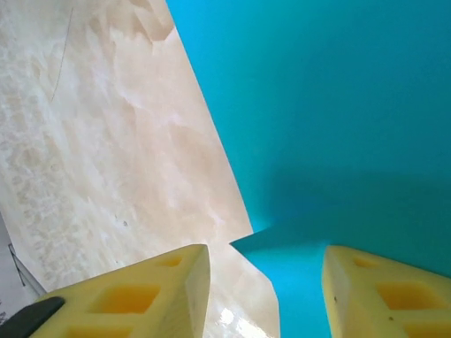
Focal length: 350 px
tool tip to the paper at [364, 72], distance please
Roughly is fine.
55 mm.
